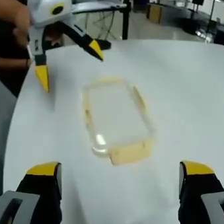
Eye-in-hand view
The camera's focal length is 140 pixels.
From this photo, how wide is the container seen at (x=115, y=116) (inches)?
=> 4.5
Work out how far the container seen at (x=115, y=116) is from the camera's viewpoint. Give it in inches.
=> 10.1
